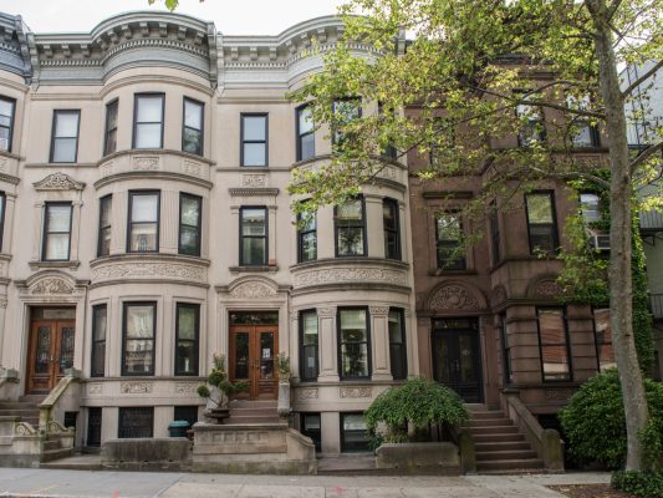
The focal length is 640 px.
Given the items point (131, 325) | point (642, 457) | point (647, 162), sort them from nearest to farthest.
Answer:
point (642, 457) < point (647, 162) < point (131, 325)

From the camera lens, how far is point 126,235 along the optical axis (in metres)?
18.8

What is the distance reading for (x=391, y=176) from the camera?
19854mm

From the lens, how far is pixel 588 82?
47.3ft

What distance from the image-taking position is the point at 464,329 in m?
19.6

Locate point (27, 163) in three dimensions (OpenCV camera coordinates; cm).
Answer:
(-958, -269, 1993)

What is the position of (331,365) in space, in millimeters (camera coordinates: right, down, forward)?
(-1, 3321, 18142)

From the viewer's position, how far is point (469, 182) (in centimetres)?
2017

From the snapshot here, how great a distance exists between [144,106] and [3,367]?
8.87 meters

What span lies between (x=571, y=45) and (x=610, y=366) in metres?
8.77

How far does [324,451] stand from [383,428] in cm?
179

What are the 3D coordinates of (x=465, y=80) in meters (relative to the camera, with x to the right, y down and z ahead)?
(2.99, -3.75, 14.16)

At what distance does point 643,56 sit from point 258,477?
1271 centimetres

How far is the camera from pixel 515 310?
58.1 feet

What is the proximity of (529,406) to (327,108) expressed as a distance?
31.4ft

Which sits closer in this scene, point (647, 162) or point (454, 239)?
point (647, 162)

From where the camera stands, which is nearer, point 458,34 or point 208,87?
point 458,34

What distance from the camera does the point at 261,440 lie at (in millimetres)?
14200

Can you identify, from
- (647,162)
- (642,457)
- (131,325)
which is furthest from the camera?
(131,325)

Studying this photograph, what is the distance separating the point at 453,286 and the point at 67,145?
13048 mm

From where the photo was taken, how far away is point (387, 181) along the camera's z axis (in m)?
19.6

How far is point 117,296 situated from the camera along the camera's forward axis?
60.1ft
